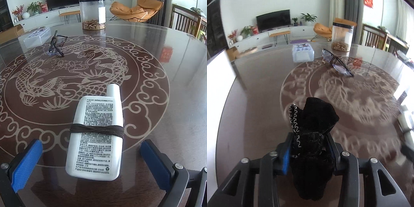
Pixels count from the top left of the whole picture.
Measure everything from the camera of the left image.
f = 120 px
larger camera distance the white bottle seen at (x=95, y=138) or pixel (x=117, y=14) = pixel (x=117, y=14)
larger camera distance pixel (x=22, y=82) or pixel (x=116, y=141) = pixel (x=22, y=82)
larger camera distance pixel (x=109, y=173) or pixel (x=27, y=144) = pixel (x=27, y=144)
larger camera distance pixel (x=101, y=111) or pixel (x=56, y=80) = pixel (x=56, y=80)
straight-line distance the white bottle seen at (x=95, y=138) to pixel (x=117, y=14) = 1969 mm
